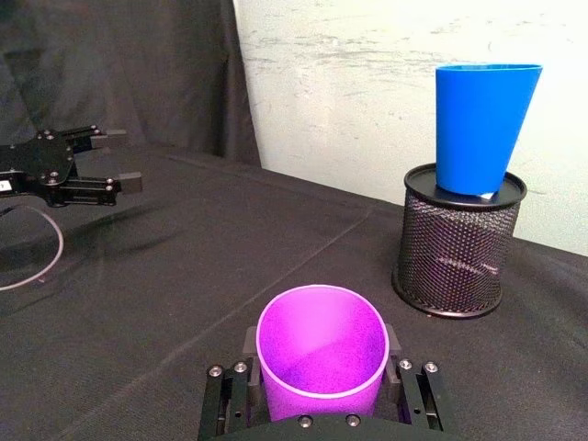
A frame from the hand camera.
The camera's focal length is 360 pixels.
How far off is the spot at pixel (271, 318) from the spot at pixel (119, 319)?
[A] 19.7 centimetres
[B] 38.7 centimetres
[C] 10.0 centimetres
[A]
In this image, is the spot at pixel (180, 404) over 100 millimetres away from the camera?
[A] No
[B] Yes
[B]
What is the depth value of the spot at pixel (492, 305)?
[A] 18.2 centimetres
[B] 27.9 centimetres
[B]
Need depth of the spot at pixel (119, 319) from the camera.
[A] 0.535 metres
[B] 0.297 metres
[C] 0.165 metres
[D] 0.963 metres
[B]
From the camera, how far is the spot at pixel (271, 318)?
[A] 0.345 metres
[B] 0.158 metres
[B]
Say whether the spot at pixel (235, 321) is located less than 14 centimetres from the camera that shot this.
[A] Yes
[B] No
[B]
